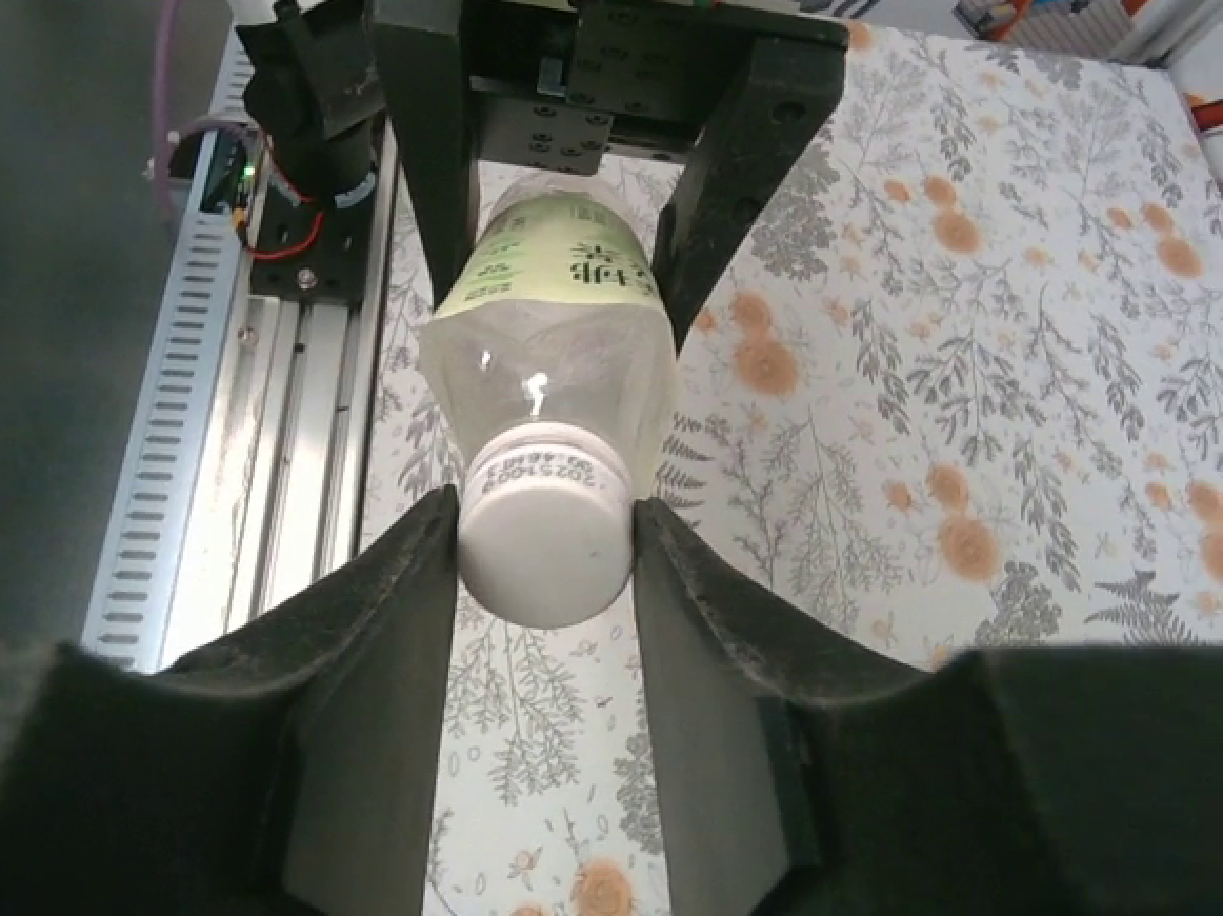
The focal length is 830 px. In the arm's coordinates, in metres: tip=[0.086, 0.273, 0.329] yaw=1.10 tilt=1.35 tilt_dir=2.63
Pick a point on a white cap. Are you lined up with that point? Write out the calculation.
White cap: pixel (546, 506)
Where the gripper would land if lowered straight down: (543, 513)
Offset right in the image ≈ -0.002 m
Offset up in the image ≈ -0.004 m
Image right, in the arm's axes = (cos(yaw), sin(yaw)) = (cos(1.10), sin(1.10)) = (0.454, 0.891)
Image up, in the arm's axes = (-sin(yaw), cos(yaw)) = (-0.891, 0.454)
Move = offset right × image right + offset up × image up = -0.002 × (0.454, 0.891) + (-0.004) × (-0.891, 0.454) = (0.003, -0.004) m
Goal = tip + move = (0.086, 0.273) + (0.003, -0.004) = (0.089, 0.269) m
Distance to move = √(0.003² + (-0.004)²) = 0.005 m
Lined up (within 0.02 m)? 0.005 < 0.02, so yes
